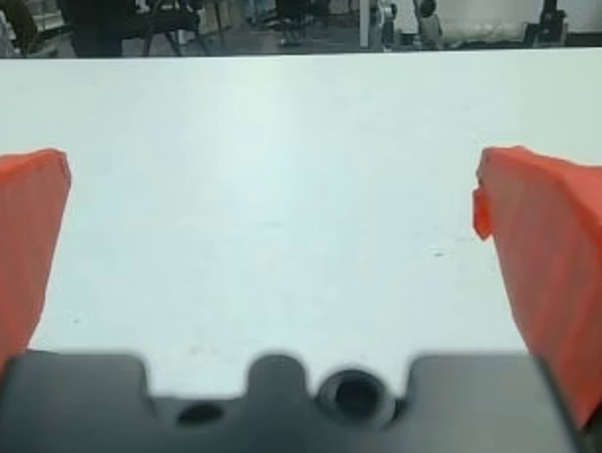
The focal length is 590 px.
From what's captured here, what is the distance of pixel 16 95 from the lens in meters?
0.587

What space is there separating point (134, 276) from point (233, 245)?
51 mm

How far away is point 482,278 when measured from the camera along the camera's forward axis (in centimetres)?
25.7

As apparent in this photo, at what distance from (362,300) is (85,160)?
25.8 cm

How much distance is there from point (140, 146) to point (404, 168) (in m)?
0.194

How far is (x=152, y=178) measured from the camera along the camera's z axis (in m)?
0.377

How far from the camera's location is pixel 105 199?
353 mm

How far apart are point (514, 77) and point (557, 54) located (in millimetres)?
84

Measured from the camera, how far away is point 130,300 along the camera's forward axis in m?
0.258

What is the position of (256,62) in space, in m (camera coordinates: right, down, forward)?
(-0.048, -0.177, 0.628)

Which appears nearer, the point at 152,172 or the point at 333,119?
the point at 152,172

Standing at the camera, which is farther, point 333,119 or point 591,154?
point 333,119

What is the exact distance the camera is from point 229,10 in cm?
328.2

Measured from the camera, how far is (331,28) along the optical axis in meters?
3.227

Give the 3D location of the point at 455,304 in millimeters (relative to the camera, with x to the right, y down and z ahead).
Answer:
(63, 32, 243)

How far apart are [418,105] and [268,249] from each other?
23.1cm

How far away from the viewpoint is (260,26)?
10.942 feet

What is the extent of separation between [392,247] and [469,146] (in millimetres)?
133

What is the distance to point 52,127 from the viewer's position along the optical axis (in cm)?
48.8

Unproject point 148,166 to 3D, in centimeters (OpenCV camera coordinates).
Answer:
(-10.4, -4.1, 39.5)
